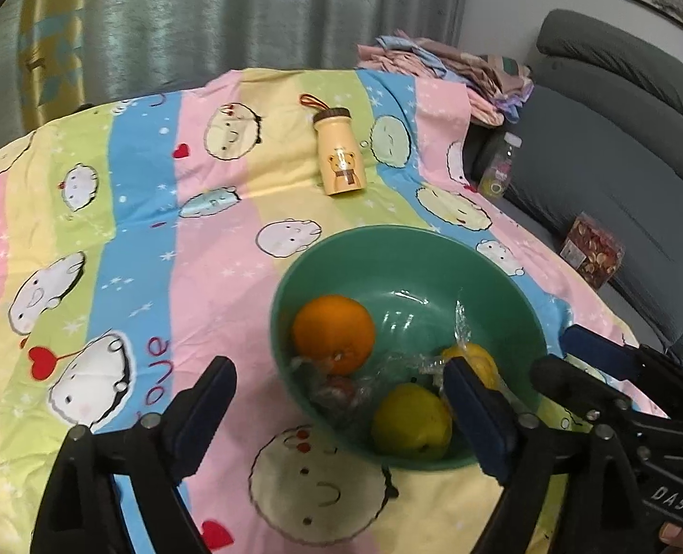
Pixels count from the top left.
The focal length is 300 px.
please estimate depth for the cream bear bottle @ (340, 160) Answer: 425 millimetres.
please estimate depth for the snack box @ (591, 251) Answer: 400 millimetres.
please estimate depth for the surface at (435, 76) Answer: 516 millimetres.
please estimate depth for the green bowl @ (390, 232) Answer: 264 millimetres.
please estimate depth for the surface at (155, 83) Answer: 580 millimetres.
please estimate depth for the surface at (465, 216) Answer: 492 millimetres.
